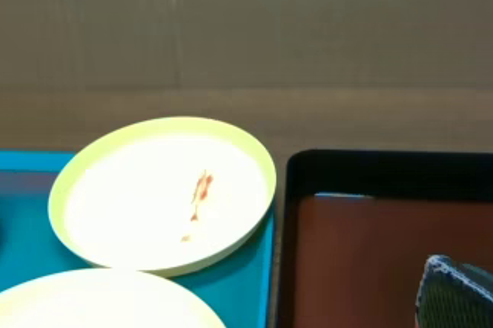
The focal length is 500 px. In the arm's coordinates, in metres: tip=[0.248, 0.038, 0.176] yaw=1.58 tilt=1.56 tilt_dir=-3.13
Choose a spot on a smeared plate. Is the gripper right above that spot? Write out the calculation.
Smeared plate: at (99, 322)
Spot straight below the gripper: below the picture
Error right in the picture ≈ -0.068 m
Error up in the picture ≈ 0.144 m
Picture right, in the arm's axes = (cos(yaw), sin(yaw)) = (cos(1.58), sin(1.58)) = (-0.009, 1.000)
Picture up, in the arm's axes = (-sin(yaw), cos(yaw)) = (-1.000, -0.009)
Move = error right · picture right + error up · picture up = -0.068 · (-0.009, 1.000) + 0.144 · (-1.000, -0.009) = (-0.143, -0.069) m
Goal = tip + move = (0.248, 0.038) + (-0.143, -0.069) = (0.105, -0.031) m
Length of the move = √((-0.143)² + (-0.069)²) = 0.159 m
Lined up (within 0.02 m)? 0.159 ≥ 0.02, so no
